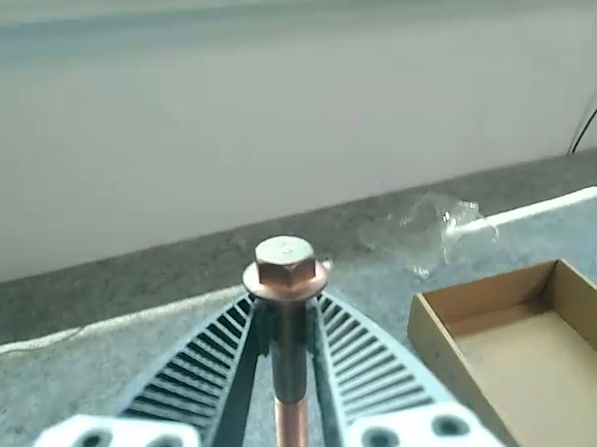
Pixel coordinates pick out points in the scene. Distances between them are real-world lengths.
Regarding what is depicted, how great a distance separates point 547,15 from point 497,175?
0.21m

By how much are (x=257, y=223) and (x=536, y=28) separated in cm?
41.0

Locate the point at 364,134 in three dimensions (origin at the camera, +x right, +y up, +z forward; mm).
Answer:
(79, 107, 526)

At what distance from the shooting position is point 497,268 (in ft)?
1.52

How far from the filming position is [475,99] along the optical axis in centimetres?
55.6

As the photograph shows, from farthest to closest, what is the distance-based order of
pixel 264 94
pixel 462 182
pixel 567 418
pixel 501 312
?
pixel 462 182 → pixel 264 94 → pixel 501 312 → pixel 567 418

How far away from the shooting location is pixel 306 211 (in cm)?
55.7

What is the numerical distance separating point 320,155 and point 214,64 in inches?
6.41

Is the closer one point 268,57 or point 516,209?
point 268,57

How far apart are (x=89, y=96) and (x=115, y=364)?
0.24m

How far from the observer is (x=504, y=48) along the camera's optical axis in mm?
528

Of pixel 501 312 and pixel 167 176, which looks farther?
pixel 167 176

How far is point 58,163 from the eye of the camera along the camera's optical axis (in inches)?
16.60

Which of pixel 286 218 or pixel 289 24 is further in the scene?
pixel 286 218

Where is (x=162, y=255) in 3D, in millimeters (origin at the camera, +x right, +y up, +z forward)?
(-153, -36, 493)

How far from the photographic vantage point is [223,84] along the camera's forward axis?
0.44m

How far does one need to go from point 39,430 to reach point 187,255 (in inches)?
8.46

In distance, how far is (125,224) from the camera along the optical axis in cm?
48.0

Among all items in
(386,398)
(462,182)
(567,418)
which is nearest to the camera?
(386,398)

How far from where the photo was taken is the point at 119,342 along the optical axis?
0.40m

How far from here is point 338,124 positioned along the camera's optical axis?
1.662 ft

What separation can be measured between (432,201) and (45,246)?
0.44 meters

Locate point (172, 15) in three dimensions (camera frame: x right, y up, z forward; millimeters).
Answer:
(-111, 183, 387)
